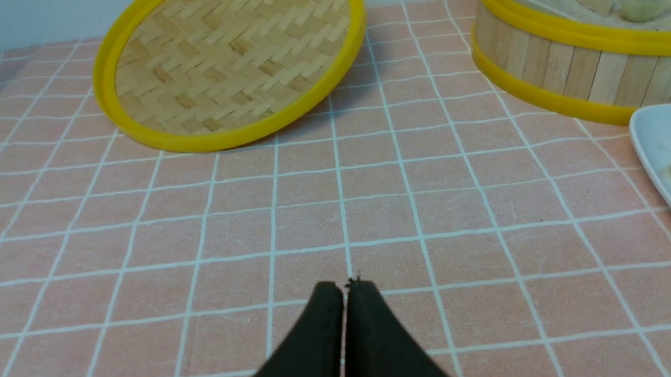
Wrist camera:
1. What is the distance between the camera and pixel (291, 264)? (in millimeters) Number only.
295
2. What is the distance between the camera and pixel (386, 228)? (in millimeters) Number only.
315
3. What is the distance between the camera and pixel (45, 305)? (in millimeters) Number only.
277
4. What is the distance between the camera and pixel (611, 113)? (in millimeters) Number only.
383
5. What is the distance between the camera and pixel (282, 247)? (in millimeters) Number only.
305
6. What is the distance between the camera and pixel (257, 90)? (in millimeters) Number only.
389
